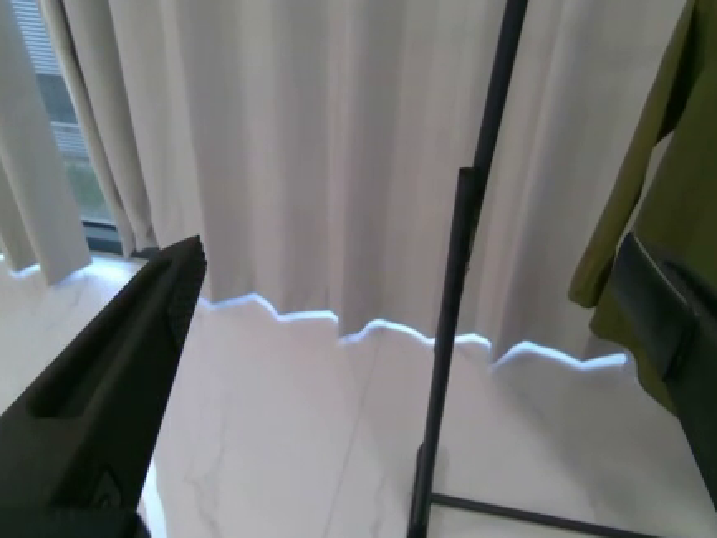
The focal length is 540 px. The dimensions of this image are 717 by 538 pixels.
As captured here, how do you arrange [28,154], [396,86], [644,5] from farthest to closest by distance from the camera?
[28,154], [396,86], [644,5]

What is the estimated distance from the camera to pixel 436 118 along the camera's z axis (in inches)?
47.64

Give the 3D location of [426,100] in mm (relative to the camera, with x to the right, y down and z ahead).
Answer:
(152, -378, 1197)

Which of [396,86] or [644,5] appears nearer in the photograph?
[644,5]

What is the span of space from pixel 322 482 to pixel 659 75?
0.954m

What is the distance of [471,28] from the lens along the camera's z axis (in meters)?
1.092

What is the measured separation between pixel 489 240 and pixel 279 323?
0.631m

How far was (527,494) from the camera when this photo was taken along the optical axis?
3.709 feet

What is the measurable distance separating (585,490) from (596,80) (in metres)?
0.866

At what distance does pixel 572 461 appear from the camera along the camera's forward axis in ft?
3.943

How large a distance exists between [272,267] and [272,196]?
0.743 ft

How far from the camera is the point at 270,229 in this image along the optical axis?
1.452 metres

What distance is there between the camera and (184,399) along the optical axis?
1293 millimetres

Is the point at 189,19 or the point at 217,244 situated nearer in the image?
the point at 189,19

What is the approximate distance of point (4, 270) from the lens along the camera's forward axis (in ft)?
5.536

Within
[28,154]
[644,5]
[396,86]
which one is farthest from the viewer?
[28,154]

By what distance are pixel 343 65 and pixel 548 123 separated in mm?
461

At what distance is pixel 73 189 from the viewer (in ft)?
5.442

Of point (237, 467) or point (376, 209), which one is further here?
point (376, 209)

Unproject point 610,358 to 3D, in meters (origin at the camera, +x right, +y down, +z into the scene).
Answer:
(0.686, 0.244, 1.447)

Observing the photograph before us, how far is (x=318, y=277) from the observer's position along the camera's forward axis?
4.968 feet

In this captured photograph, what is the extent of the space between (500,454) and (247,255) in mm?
856

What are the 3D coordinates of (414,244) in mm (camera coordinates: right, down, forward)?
(148, -64, 1407)
